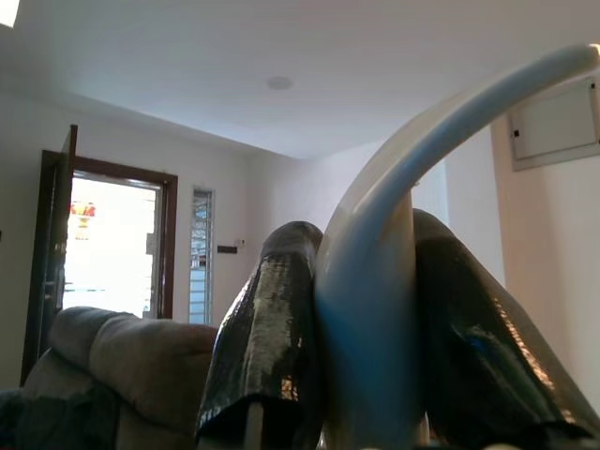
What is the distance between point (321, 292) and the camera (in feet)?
0.213

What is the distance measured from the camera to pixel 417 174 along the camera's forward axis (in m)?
0.065

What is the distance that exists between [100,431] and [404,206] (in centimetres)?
99.9

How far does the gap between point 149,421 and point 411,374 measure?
903 millimetres

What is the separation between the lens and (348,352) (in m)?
0.065

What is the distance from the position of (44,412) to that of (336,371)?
104.5 cm

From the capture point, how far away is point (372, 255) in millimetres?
62

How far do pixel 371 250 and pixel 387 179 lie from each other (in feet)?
0.039

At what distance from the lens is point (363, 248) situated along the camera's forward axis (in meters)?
0.061

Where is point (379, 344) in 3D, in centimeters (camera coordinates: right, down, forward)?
(1.3, 2.1, 6.4)

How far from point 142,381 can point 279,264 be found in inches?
36.13

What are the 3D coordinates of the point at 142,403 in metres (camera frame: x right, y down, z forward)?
(-0.343, 0.399, 0.823)

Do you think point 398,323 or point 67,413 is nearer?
point 398,323

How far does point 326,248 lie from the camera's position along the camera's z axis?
65mm

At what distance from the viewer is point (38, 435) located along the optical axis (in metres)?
0.796

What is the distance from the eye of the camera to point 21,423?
83.6cm

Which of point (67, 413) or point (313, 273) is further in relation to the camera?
point (67, 413)

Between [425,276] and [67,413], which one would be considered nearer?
[425,276]

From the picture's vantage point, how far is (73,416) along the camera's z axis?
0.844 metres

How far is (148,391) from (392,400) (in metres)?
0.900

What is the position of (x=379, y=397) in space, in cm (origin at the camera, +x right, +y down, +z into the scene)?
(1.4, 3.1, 6.6)
